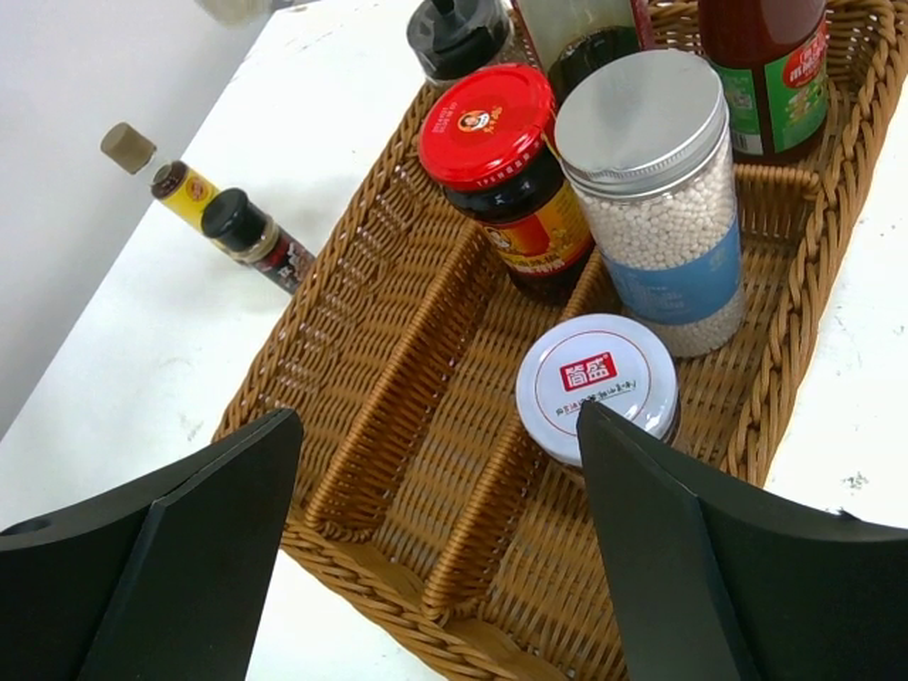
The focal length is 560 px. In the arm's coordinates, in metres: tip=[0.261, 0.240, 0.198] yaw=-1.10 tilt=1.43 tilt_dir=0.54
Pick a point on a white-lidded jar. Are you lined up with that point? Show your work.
White-lidded jar: at (603, 358)
Going straight down, the gripper lands at: (596, 537)
Gap right in the picture: about 0.033 m
Gap up in the picture: about 0.047 m
Picture right, in the arm's axes = (cos(yaw), sin(yaw)) = (cos(-1.10), sin(-1.10)) = (0.454, -0.891)
Picture up, in the arm's axes = (-sin(yaw), cos(yaw)) = (0.891, 0.454)
Move = gap right * picture right + gap up * picture up = 0.033 * (0.454, -0.891) + 0.047 * (0.891, 0.454) = (0.057, -0.008) m
Goal = tip + move = (0.261, 0.240) + (0.057, -0.008) = (0.318, 0.232) m
Distance to move = sqrt(0.057^2 + (-0.008)^2) = 0.058 m
Lined up (within 0.02 m)? 0.058 >= 0.02, so no
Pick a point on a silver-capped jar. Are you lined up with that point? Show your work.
Silver-capped jar: at (641, 131)
Going straight down, the gripper lands at: (596, 537)
Gap right in the picture: about 0.067 m
Gap up in the picture: about 0.098 m
Picture right, in the arm's axes = (cos(yaw), sin(yaw)) = (cos(-1.10), sin(-1.10)) = (0.454, -0.891)
Picture up, in the arm's axes = (-sin(yaw), cos(yaw)) = (0.891, 0.454)
Move = gap right * picture right + gap up * picture up = 0.067 * (0.454, -0.891) + 0.098 * (0.891, 0.454) = (0.118, -0.015) m
Goal = tip + move = (0.261, 0.240) + (0.118, -0.015) = (0.379, 0.225) m
Distance to move = sqrt(0.118^2 + (-0.015)^2) = 0.119 m
Lined up (within 0.02 m)? 0.119 >= 0.02, so no
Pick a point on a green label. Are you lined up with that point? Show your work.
Green label: at (739, 88)
Going straight down, the gripper lands at: (596, 537)
Gap right in the picture: about 0.117 m
Gap up in the picture: about 0.190 m
Picture right, in the arm's axes = (cos(yaw), sin(yaw)) = (cos(-1.10), sin(-1.10)) = (0.454, -0.891)
Picture up, in the arm's axes = (-sin(yaw), cos(yaw)) = (0.891, 0.454)
Move = gap right * picture right + gap up * picture up = 0.117 * (0.454, -0.891) + 0.190 * (0.891, 0.454) = (0.222, -0.018) m
Goal = tip + move = (0.261, 0.240) + (0.222, -0.018) = (0.483, 0.222) m
Distance to move = sqrt(0.222^2 + (-0.018)^2) = 0.223 m
Lined up (within 0.02 m)? 0.223 >= 0.02, so no
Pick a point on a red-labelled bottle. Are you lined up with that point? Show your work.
Red-labelled bottle: at (763, 46)
Going straight down, the gripper lands at: (596, 537)
Gap right in the picture: about 0.127 m
Gap up in the picture: about 0.185 m
Picture right, in the arm's axes = (cos(yaw), sin(yaw)) = (cos(-1.10), sin(-1.10)) = (0.454, -0.891)
Picture up, in the arm's axes = (-sin(yaw), cos(yaw)) = (0.891, 0.454)
Move = gap right * picture right + gap up * picture up = 0.127 * (0.454, -0.891) + 0.185 * (0.891, 0.454) = (0.222, -0.029) m
Goal = tip + move = (0.261, 0.240) + (0.222, -0.029) = (0.483, 0.211) m
Distance to move = sqrt(0.222^2 + (-0.029)^2) = 0.224 m
Lined up (within 0.02 m)? 0.224 >= 0.02, so no
